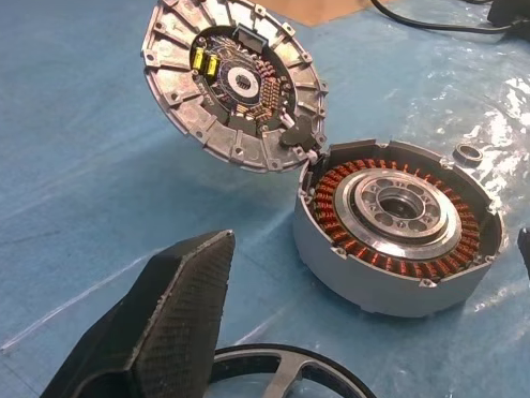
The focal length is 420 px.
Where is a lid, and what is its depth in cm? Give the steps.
Location: (232, 76)
Edges: (149, 24), (325, 137)
Span in the image = √((325 − 149)² + (137 − 24)²) = 209 px
Physical span ≈ 8.9 cm
Distance = focal length × physical span / span in the image = 420 × 8.9 / 209 = 17.9 cm
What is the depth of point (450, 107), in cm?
34.6
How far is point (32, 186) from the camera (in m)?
0.19
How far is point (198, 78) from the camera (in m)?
0.18
